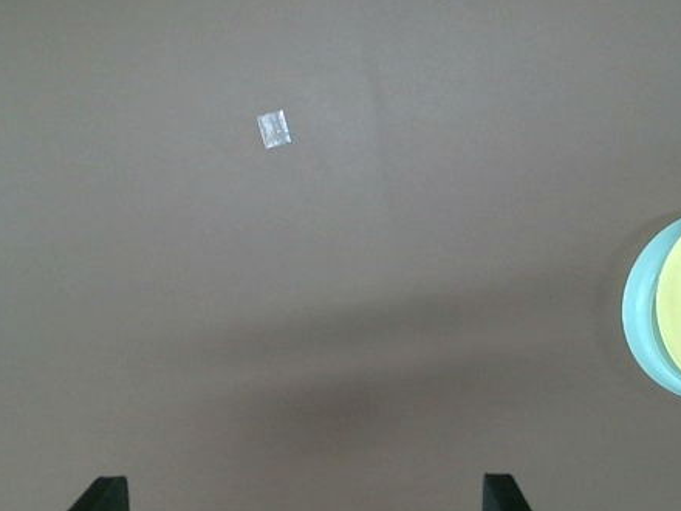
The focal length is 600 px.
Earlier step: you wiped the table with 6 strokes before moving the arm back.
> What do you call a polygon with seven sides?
A heptagon
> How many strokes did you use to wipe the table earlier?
6 strokes
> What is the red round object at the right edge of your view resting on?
The round object at the right edge is light blue and yellow, not red, and it rests on a grey-brown surface.
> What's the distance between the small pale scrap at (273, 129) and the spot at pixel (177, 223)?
122 millimeters
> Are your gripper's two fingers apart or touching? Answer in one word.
Apart
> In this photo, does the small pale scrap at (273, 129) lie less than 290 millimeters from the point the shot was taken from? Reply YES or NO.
NO
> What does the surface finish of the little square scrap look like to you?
Shiny and crinkled
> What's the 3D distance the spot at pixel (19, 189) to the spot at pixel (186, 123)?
167 millimeters
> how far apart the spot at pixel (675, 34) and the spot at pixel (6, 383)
686 millimeters
